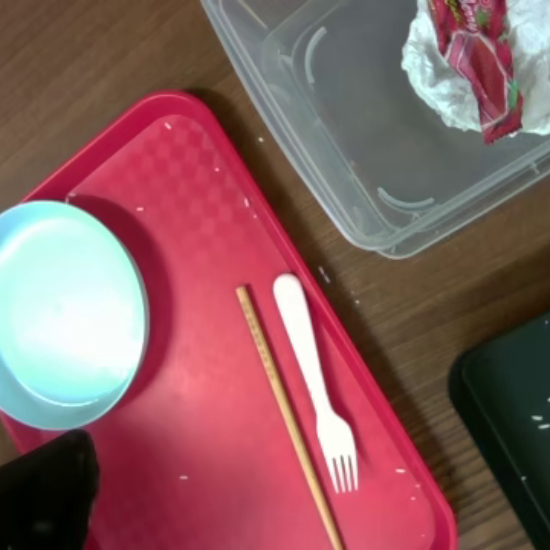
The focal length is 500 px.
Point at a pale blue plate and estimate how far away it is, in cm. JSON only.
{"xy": [52, 315], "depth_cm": 41.6}
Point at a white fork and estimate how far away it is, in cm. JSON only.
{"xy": [336, 442], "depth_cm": 35.7}
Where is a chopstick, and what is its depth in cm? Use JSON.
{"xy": [242, 289], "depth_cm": 37.2}
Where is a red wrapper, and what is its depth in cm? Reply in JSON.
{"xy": [483, 55], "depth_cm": 29.0}
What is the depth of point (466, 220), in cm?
33.8
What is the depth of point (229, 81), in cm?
37.7
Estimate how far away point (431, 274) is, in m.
0.35
